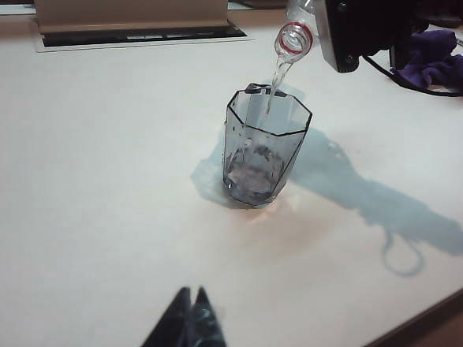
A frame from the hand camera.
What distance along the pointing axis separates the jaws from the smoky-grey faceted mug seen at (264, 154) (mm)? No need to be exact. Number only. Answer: 229
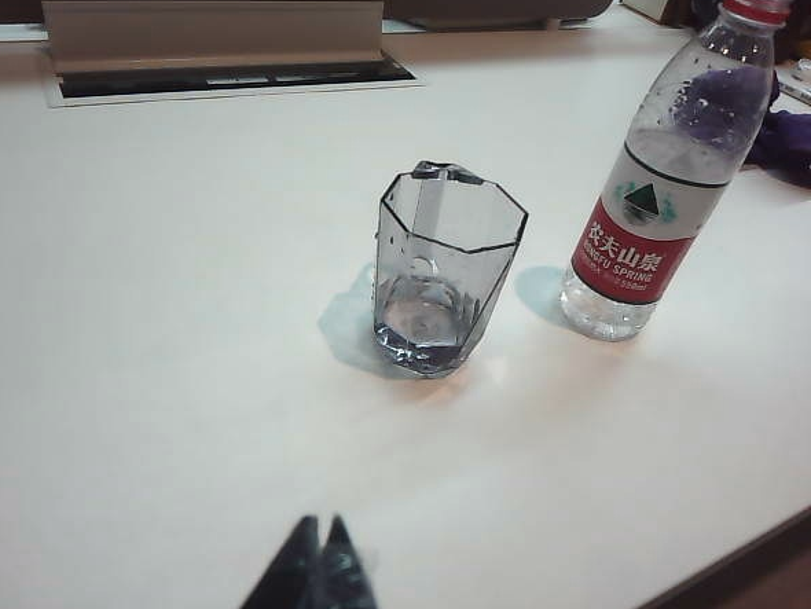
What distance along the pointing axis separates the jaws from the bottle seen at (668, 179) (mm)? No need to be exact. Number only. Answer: 275
